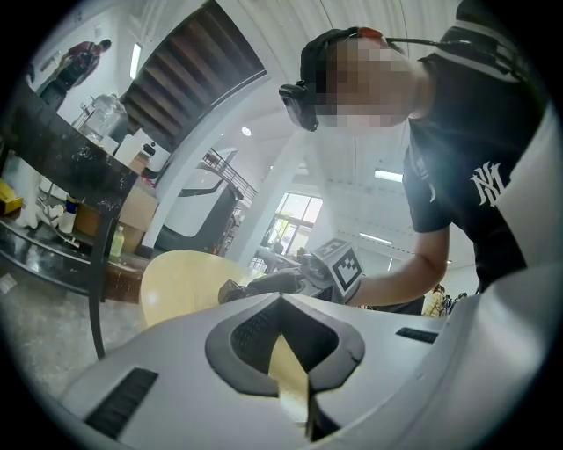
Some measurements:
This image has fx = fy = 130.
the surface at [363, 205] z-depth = 3.21 m
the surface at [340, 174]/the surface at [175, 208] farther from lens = the surface at [340, 174]
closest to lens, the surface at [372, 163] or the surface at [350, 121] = the surface at [350, 121]
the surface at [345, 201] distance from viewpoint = 3.48 m
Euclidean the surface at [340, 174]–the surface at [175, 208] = 2.91 m
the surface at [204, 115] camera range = 1.51 m
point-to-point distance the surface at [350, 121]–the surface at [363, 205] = 2.29 m
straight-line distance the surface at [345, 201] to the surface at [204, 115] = 3.68 m
